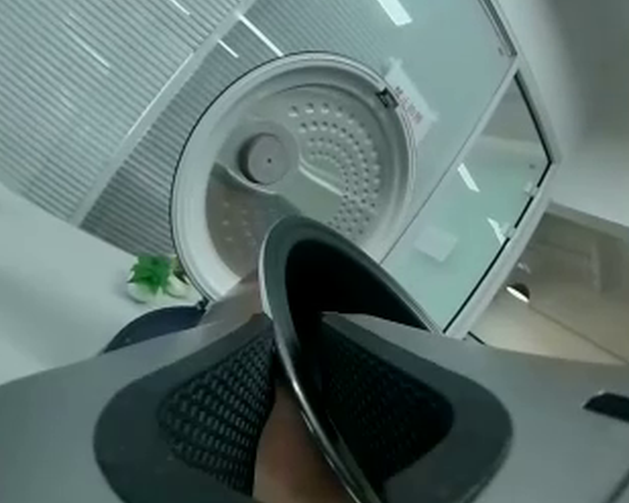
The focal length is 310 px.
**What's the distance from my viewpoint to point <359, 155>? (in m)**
0.306 m from the camera.

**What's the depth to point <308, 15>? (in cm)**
That's 78.3 cm.

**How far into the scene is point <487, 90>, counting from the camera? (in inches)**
The depth is 49.2 in.

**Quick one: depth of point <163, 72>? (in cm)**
It's roughly 70.5 cm from the lens.

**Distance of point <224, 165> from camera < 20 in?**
yes

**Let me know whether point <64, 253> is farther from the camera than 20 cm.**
yes

